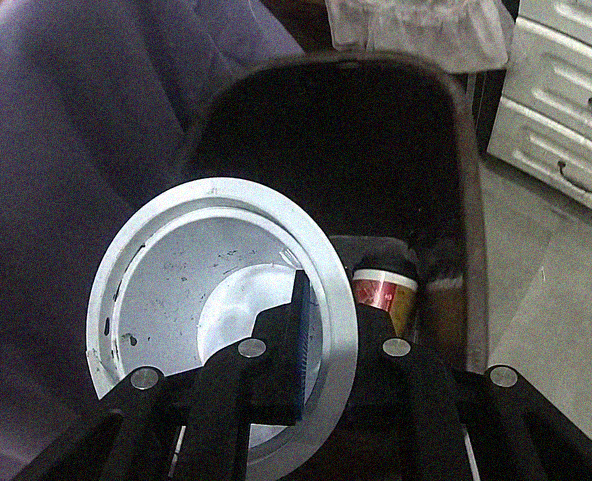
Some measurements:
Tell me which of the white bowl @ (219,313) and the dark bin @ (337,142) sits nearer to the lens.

The white bowl

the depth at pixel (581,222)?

~60.8 cm

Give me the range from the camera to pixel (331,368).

~8.3 cm

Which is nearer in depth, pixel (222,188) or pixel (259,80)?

Pixel (222,188)

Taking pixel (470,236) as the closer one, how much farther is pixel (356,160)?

~18.9 cm

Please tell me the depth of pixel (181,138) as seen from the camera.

~25.2 cm

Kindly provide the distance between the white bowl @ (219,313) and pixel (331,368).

~7.7 cm

